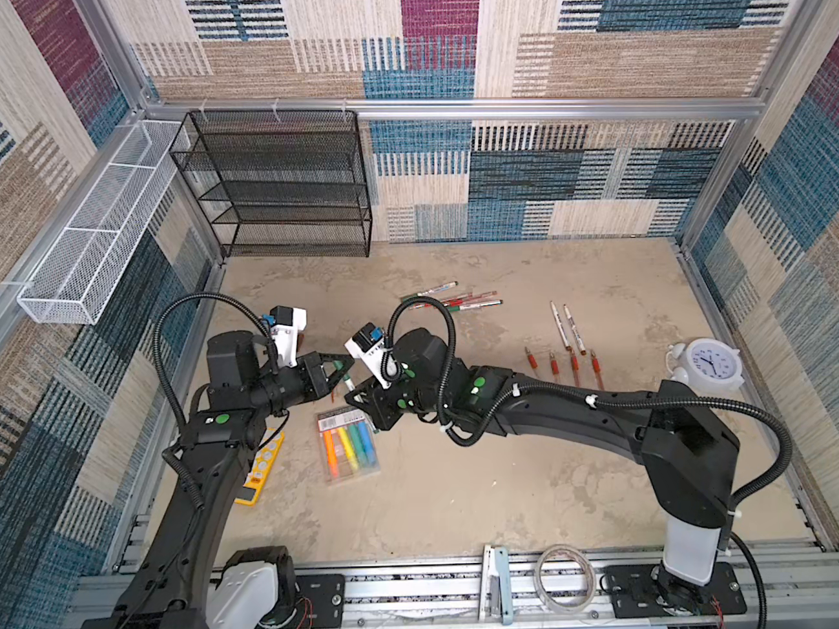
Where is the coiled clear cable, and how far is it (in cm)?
(570, 548), 77.9 cm
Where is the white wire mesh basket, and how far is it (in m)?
(75, 279), 0.719 m
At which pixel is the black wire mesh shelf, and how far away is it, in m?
(269, 183), 1.113 m
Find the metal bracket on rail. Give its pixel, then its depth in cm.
(495, 597), 73.4 cm
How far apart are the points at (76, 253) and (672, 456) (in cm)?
84.3
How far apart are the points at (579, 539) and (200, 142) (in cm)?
101.1
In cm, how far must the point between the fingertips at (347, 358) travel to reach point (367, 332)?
11.2
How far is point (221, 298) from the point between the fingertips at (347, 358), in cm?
21.5
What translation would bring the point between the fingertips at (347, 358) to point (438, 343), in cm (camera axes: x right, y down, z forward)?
14.5, -4.2, -16.2
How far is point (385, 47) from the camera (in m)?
0.881
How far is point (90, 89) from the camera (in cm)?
82.5
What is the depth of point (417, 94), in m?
0.956
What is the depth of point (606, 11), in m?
0.836
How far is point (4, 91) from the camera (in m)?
0.655
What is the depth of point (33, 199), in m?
0.699
